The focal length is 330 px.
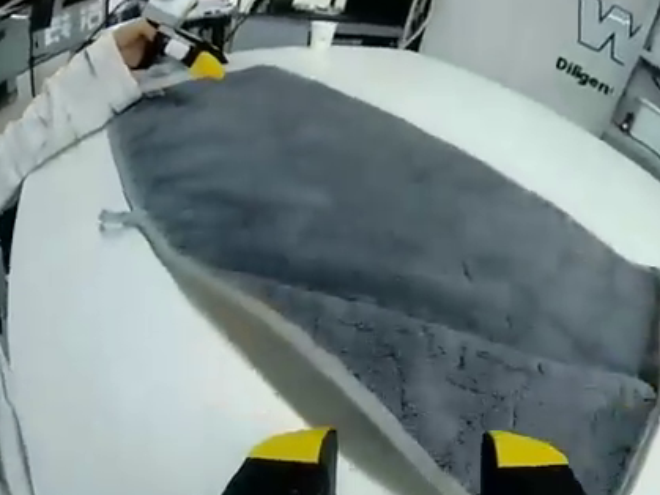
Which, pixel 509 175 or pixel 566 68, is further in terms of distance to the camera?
pixel 566 68

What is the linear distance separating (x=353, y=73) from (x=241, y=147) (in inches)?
16.59

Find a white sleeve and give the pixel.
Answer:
(18, 125)

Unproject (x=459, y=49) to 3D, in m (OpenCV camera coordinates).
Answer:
(1.003, -1.747, 2.354)

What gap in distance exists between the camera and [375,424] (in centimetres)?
12.9

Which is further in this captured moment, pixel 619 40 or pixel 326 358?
pixel 619 40

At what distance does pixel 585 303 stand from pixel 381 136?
26.8cm

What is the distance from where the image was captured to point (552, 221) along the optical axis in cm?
27.0

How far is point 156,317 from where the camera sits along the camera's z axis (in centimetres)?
16.7

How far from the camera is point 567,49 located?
1704 millimetres

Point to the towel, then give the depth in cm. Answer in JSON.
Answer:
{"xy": [396, 251], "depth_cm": 21.4}

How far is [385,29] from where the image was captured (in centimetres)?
233.3

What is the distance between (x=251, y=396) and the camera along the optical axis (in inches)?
5.50

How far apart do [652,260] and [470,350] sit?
0.329m

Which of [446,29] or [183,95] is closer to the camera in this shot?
[183,95]

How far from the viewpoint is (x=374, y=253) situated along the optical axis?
0.211 m

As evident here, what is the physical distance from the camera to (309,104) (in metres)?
0.414

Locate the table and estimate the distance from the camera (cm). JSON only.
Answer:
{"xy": [144, 393], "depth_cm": 13.4}

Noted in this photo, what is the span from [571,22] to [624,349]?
9.006ft

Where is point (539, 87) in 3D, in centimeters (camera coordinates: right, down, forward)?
(154.8, -132.4, 201.8)
